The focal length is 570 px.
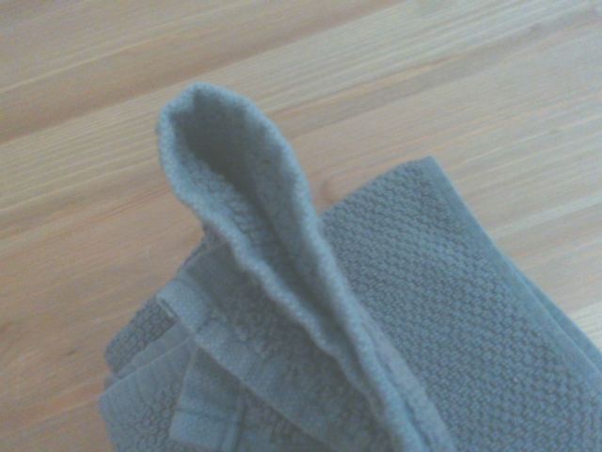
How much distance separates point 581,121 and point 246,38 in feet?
0.653

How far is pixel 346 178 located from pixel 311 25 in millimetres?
103

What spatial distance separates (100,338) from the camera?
301mm

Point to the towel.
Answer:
(375, 311)

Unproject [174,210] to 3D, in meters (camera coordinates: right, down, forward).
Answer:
(-0.070, -0.013, 0.320)

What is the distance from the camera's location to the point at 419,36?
1.117 feet

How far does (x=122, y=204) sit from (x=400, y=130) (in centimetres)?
16.3

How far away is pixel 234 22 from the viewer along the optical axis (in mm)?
354

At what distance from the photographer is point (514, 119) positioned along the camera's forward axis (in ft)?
1.048

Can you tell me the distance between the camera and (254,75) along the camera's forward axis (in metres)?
0.342

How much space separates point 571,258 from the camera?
0.959ft

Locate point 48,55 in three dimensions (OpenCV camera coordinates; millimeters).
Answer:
(-155, -111, 357)

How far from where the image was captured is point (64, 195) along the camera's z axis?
0.328 m

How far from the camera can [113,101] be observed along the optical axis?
1.131 feet

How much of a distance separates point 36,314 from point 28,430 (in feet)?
0.193
